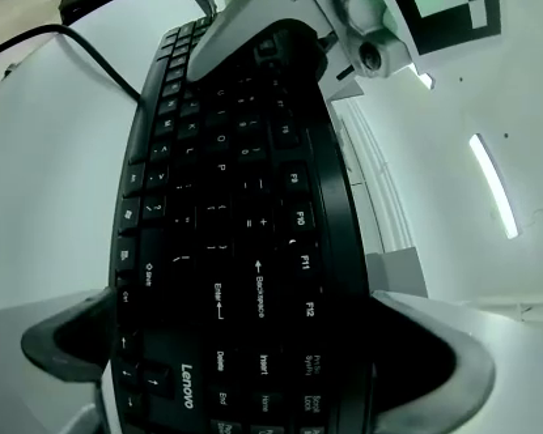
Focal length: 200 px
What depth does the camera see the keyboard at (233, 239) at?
The keyboard at (233, 239) sits about 3.9in away.
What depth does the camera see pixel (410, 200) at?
Pixel (410, 200) sits about 110.9in away.
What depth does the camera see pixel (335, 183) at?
Pixel (335, 183) sits about 4.1in away.
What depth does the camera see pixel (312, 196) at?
Pixel (312, 196) sits about 4.0in away.
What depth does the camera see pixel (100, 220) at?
Pixel (100, 220) sits about 3.8in away.
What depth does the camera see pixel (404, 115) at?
Pixel (404, 115) sits about 118.8in away.
